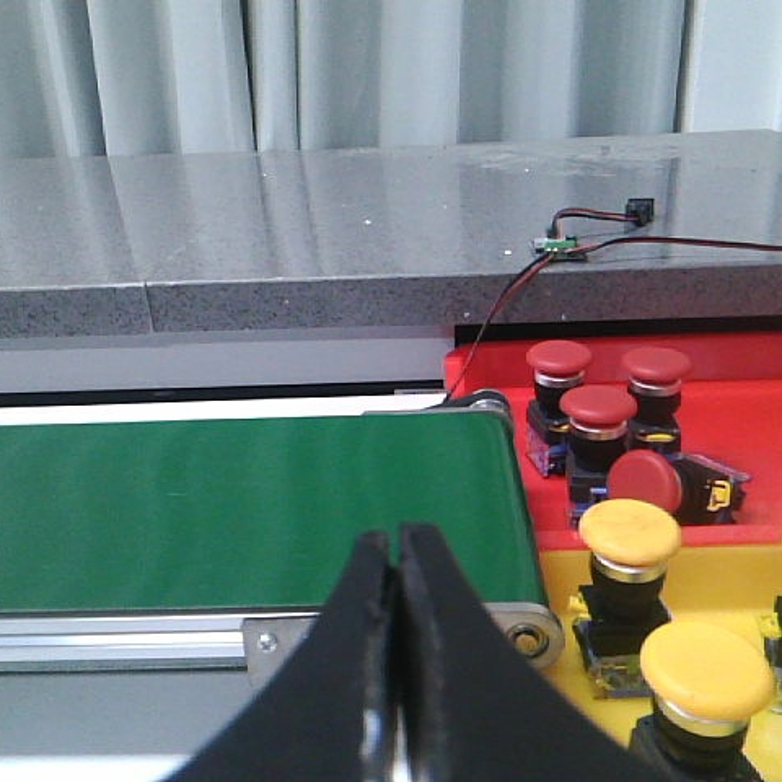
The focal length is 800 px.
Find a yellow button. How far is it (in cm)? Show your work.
Position in the image: (634, 533)
Opposite edges: (580, 532), (680, 532)
Size in the image = 680 − 580 = 100 px
Real size ≈ 3.7 cm
Distance = focal length × real size / size in the image = 800 × 3.7 / 100 = 29.6 cm
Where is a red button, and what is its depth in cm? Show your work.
Position in the image: (639, 476)
Opposite edges: (611, 469), (681, 486)
Size in the image = √((681 − 611)² + (486 − 469)²) = 72 px
Real size ≈ 3.4 cm
Distance = focal length × real size / size in the image = 800 × 3.4 / 72 = 37.8 cm
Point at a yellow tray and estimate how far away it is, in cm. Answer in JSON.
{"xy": [722, 585], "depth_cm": 37.6}
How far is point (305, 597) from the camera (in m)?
0.30
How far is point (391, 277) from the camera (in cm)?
56.8
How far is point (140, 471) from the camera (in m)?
0.39
